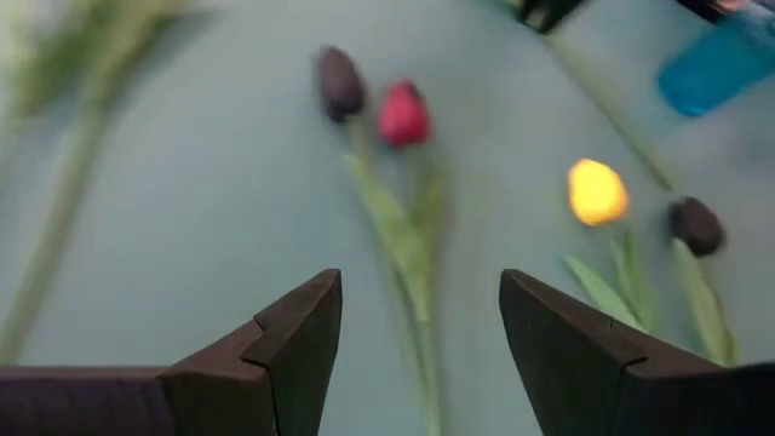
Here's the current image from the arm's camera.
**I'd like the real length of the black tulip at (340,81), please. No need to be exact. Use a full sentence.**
Based on the photo, the length of the black tulip at (340,81) is estimated at 0.05 m.

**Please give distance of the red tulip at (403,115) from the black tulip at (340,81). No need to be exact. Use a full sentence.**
The segment joining the red tulip at (403,115) and the black tulip at (340,81) has a length of 0.04 m.

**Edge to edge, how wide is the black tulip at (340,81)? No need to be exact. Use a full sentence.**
The estimated width of the black tulip at (340,81) is 0.03 m.

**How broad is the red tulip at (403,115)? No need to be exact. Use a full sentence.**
Edge to edge, the red tulip at (403,115) spans 0.03 m.

